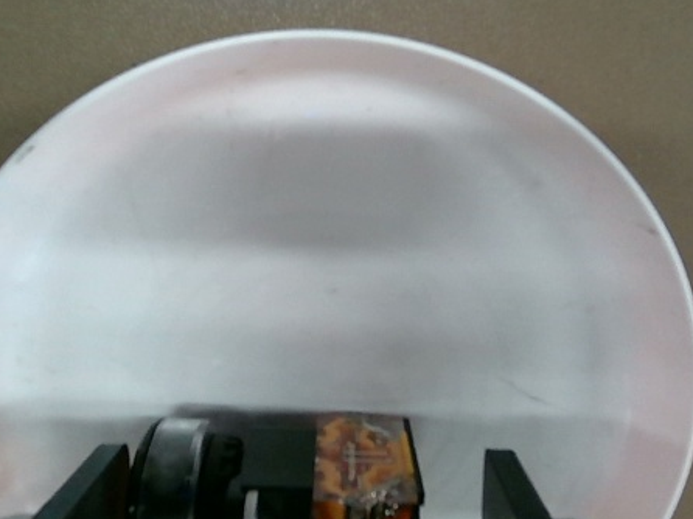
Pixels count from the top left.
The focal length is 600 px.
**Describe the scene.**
A large, round white dish or shallow bowl fills most of the view, resting on a brownish surface. At the bottom edge are dark gripper parts and a black object with an orange-brown patterned section. The dish has a few faint marks and soft shadows on it.

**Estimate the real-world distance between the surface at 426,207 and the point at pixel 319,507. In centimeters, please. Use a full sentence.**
The actual distance between the surface at 426,207 and the point at pixel 319,507 is close to 7.3 centimetres.

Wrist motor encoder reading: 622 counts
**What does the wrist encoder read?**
The wrist motor encoder reads 622 counts.

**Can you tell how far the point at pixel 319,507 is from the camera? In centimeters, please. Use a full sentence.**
In this image, the depth of the point at pixel 319,507 is roughly 13.4 centimetres.

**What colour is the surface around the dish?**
Brownish tan

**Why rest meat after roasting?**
Resting lets the juices settle back into the meat, so less runs out when it is cut.

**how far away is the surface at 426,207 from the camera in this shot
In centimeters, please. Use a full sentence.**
In this image, the depth of the surface at 426,207 is roughly 14.7 centimetres.

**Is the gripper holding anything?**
Unclear; a black and orange-brown object sits between the jaws

